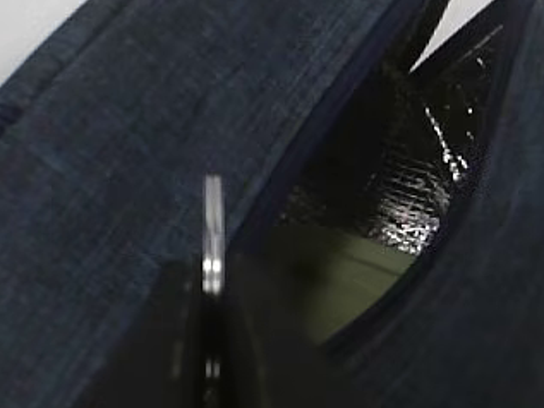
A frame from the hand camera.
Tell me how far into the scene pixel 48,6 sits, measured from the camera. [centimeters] Approximately 45 centimeters.
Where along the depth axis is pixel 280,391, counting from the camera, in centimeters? Approximately 8 centimeters.
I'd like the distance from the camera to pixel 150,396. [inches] Approximately 3 inches.
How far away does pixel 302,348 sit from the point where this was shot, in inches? Approximately 4 inches.
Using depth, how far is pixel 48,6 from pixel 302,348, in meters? Approximately 0.40 meters.
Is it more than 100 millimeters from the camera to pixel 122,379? No.
